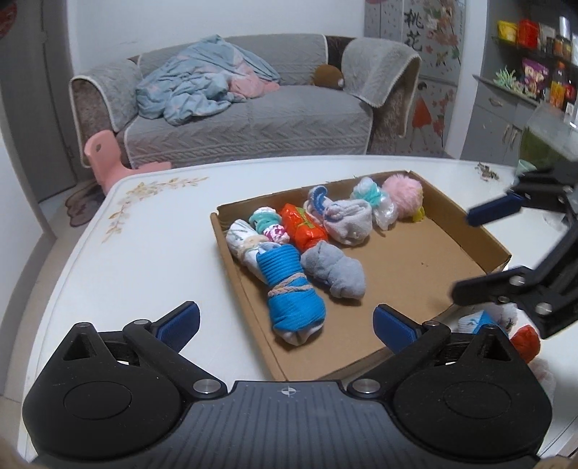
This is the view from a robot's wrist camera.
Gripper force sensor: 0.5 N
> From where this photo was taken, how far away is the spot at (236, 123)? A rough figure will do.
Its depth is about 1073 mm.
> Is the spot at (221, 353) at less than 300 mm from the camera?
Yes.
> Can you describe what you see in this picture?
An open cardboard box holding several colourful, soft-looking bundles sits on a white table, with black gripper parts in the foreground, another dark robotic hand at the right, and a grey sofa in the background.
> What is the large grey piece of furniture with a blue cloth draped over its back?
A sofa
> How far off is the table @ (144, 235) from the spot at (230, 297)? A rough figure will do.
Roughly 186 mm.
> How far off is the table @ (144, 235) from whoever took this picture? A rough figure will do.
The table @ (144, 235) sits about 368 mm away.
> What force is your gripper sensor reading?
0.5 N
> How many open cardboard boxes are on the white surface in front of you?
One
